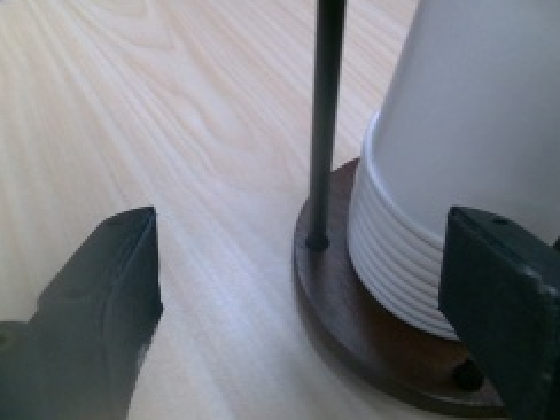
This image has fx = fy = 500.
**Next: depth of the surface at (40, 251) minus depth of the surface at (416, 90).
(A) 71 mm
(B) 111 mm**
(A)

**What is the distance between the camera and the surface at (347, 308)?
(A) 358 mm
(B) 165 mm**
(B)

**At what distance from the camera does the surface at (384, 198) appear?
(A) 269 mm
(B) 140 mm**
(B)

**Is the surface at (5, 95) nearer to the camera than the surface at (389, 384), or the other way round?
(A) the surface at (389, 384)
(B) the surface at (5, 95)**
(A)

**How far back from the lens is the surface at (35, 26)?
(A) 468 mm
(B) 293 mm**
(B)

